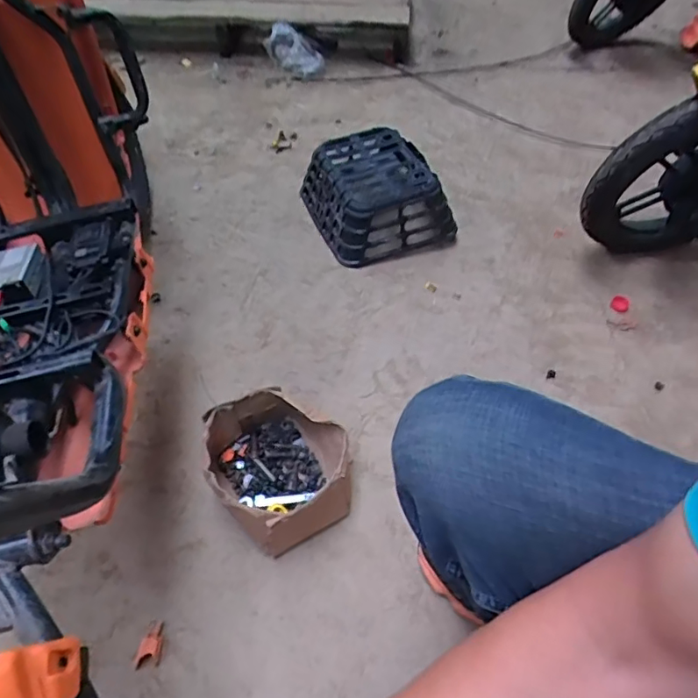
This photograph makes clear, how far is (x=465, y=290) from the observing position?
103.8cm

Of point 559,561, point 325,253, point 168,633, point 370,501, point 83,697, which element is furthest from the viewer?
point 325,253

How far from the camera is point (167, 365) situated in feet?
2.976

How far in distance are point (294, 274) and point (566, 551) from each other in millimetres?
840

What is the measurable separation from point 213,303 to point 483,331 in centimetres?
50.3

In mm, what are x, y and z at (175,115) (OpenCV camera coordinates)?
(-476, -641, 1500)

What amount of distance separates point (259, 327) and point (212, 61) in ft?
3.734

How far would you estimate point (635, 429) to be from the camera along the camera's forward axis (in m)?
0.864

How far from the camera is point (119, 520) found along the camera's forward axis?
29.07 inches

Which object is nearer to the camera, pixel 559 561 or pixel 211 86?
pixel 559 561

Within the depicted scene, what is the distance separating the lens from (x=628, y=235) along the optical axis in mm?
1081

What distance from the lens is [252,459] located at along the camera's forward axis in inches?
30.75

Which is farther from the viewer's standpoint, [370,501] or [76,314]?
[370,501]

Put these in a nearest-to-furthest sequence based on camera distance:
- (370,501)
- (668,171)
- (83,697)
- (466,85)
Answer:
(83,697) → (370,501) → (668,171) → (466,85)

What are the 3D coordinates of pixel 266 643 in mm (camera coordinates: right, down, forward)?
(-100, 356, 647)

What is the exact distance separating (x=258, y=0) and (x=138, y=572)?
1.923 metres

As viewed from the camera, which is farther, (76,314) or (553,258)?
(553,258)

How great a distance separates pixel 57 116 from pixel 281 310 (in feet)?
1.516

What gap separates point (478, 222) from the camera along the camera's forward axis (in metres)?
1.209

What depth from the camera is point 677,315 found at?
1.028 meters

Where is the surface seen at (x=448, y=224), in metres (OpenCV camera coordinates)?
(0.207, -0.260, 1.142)

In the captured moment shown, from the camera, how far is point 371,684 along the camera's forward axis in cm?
60.9

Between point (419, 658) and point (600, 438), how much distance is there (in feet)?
1.451
